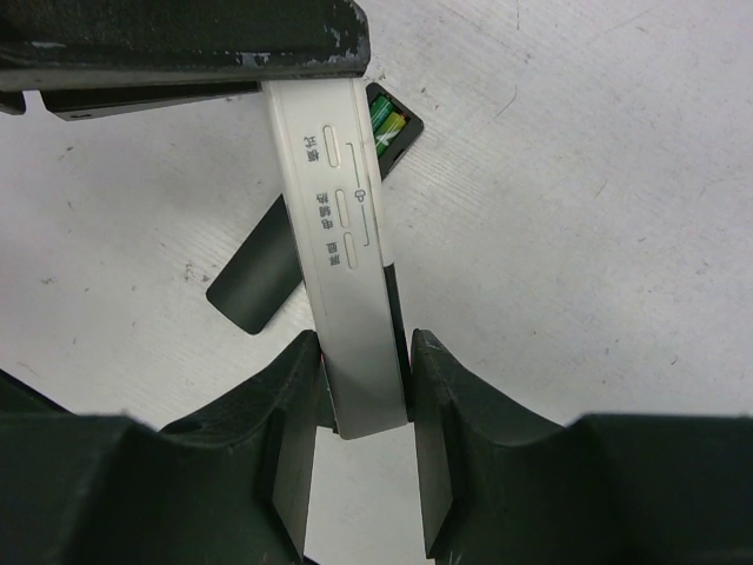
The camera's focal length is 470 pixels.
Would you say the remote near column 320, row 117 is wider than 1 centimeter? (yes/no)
Yes
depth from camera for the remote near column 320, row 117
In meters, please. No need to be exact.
0.11 meters
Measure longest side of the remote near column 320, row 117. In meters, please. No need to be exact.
0.10 meters
